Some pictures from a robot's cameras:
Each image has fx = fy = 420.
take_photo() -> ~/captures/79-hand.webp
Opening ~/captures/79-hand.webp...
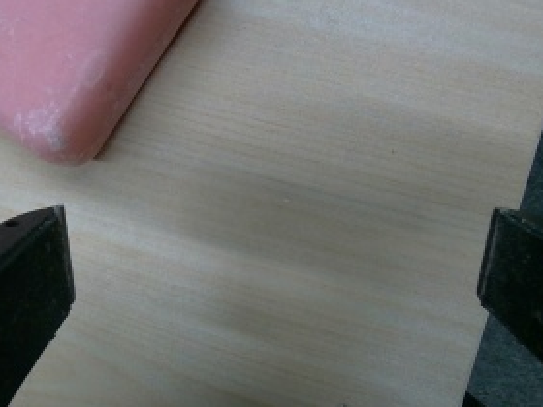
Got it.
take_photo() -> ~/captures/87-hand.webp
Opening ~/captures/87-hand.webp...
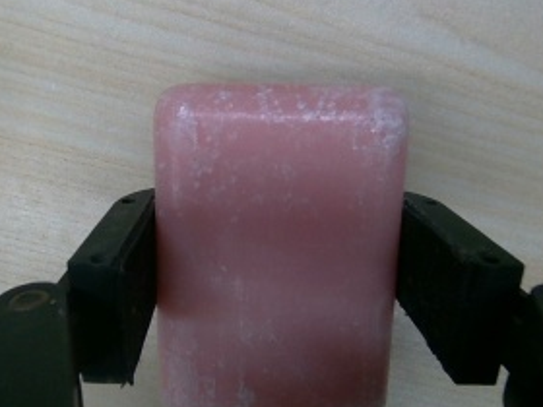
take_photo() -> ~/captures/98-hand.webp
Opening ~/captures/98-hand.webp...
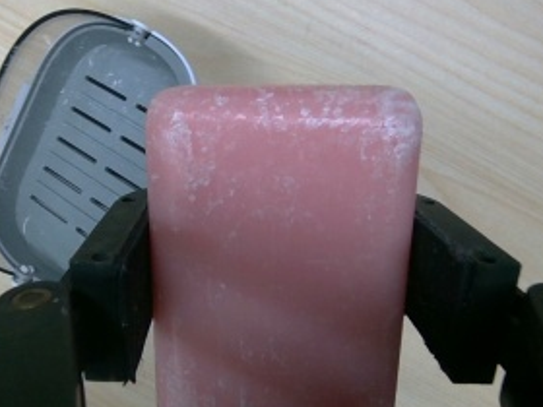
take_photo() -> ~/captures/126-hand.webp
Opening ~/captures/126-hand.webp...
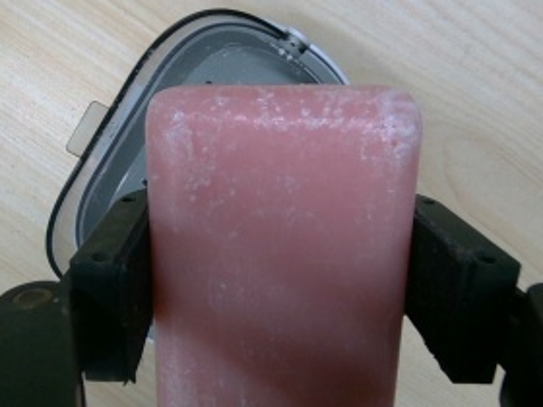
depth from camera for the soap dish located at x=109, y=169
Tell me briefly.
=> Depth: 16.9 cm.
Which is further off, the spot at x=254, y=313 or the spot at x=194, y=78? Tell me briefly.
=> The spot at x=194, y=78, I'd say.
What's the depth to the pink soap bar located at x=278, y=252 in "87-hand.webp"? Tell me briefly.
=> Approximately 7.5 cm.
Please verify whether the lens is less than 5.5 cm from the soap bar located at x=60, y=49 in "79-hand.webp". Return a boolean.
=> false
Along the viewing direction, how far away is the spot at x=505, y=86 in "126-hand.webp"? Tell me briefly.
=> 19.3 cm from the camera.
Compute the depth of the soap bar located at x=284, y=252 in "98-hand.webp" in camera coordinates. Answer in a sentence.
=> That's 7.6 cm.
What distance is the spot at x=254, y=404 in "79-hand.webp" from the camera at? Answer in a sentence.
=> The camera is 13.7 cm from the spot at x=254, y=404 in "79-hand.webp".
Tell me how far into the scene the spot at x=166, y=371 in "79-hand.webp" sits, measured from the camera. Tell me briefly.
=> About 13.8 cm.
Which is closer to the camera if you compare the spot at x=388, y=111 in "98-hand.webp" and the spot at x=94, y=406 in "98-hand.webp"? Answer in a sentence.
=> The spot at x=388, y=111 in "98-hand.webp" is nearer.
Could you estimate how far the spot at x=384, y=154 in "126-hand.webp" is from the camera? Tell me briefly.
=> About 7.2 cm from the camera.
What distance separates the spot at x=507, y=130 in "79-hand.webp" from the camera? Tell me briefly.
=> 13.0 cm.
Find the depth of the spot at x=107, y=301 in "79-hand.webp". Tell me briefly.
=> Maybe 13.8 cm.
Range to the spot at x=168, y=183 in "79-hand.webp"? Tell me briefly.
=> 13.5 cm, roughly.
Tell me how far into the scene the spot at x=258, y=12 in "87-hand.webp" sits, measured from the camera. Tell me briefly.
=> Approximately 10.7 cm.
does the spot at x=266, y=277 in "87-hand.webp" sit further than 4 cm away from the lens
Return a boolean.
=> true
